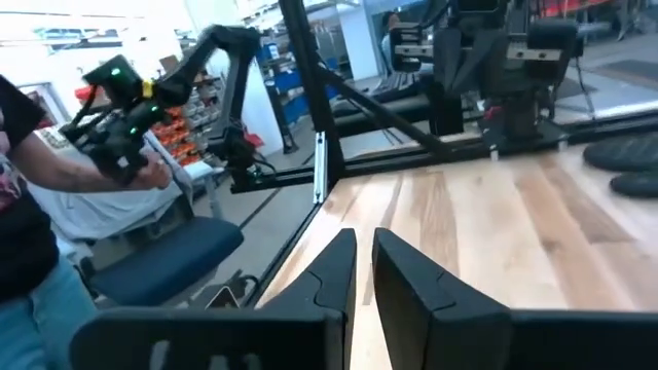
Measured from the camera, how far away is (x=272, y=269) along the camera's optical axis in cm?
46.2

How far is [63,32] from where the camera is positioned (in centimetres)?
352.6

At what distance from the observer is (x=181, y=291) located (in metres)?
1.19

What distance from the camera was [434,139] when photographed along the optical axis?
64.7 centimetres

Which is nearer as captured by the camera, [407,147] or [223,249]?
[407,147]

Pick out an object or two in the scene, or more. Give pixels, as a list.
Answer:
- person (30, 206)

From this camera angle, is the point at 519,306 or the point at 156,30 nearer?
the point at 519,306

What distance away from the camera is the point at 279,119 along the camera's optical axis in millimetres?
4028

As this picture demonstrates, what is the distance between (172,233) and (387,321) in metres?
1.57

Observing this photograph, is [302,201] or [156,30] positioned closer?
[302,201]

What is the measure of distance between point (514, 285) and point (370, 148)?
20.24 inches

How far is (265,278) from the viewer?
1.467 ft

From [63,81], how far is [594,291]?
15.258ft

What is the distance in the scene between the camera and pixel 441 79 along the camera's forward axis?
12.93 inches

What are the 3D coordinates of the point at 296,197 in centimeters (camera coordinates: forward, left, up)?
(78.7, 8.1, -2.4)

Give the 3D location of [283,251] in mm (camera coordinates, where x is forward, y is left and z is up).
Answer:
(501, 72, -95)

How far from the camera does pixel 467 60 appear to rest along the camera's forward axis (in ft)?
1.11

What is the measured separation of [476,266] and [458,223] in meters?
0.09
